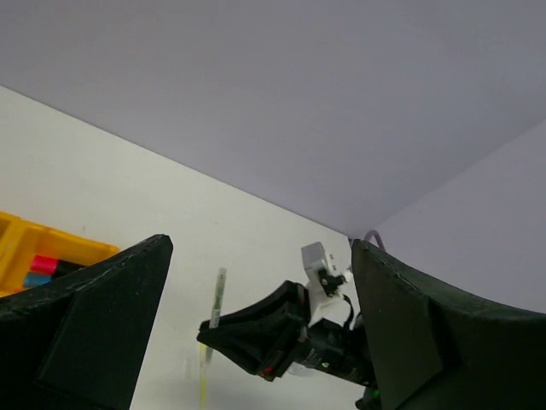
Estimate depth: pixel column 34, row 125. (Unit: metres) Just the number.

0.660

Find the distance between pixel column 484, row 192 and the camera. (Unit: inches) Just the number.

34.9

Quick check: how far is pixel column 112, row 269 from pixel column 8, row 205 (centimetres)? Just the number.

59.9

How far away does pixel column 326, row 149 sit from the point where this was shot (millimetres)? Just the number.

858

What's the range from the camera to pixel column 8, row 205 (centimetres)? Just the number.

55.3

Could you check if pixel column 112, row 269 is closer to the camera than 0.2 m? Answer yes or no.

yes

